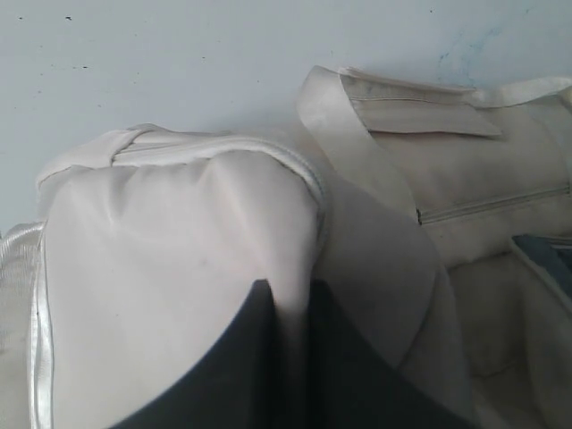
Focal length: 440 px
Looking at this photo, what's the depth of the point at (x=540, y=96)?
38.6 centimeters.
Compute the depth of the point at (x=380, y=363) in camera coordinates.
7.7 centimeters.
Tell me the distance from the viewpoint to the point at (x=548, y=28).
42.2 centimeters.
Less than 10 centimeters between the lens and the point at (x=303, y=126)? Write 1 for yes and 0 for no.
0
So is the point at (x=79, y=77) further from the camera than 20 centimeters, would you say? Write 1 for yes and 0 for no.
1
